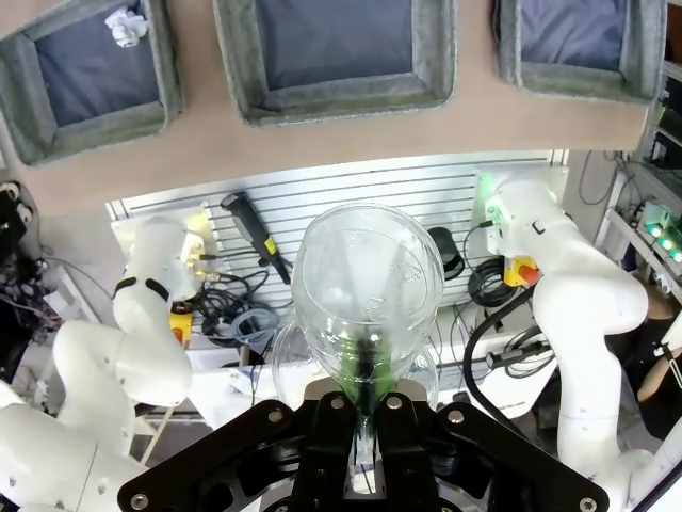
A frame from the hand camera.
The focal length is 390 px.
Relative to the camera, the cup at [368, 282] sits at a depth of 0.12 meters.
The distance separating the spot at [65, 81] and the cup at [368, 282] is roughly 0.61 meters.
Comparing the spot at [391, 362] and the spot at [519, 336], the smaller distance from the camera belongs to the spot at [391, 362].
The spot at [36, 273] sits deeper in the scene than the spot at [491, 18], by 1.30 meters.
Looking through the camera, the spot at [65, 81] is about 0.44 meters away.
